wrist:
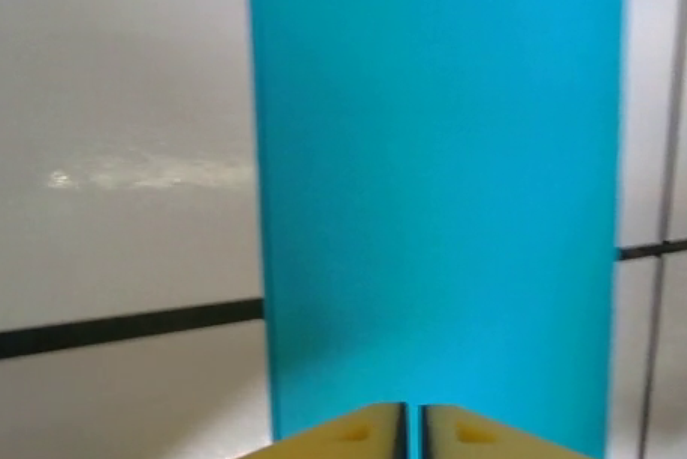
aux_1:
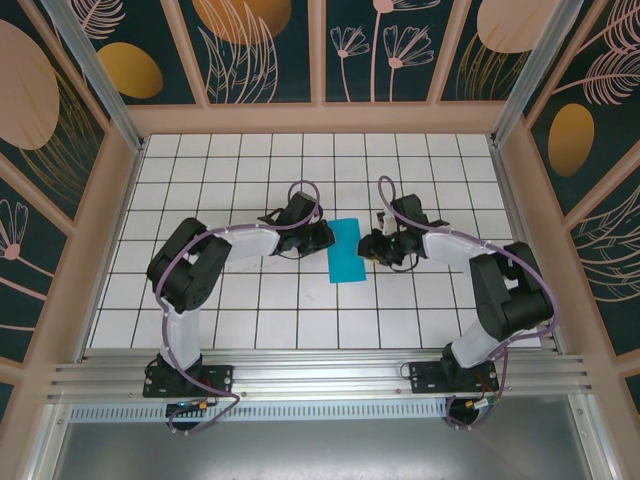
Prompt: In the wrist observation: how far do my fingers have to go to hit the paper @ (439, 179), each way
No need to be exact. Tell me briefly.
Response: Approximately 1 centimetre to the right, 2 centimetres up and 4 centimetres forward.

